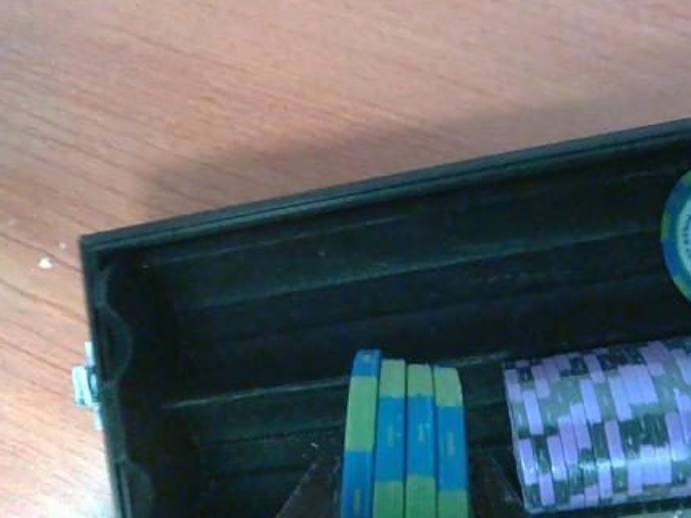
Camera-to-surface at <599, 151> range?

6.2 inches

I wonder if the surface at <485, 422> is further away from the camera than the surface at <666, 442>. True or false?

true

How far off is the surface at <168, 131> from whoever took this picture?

8.7 inches

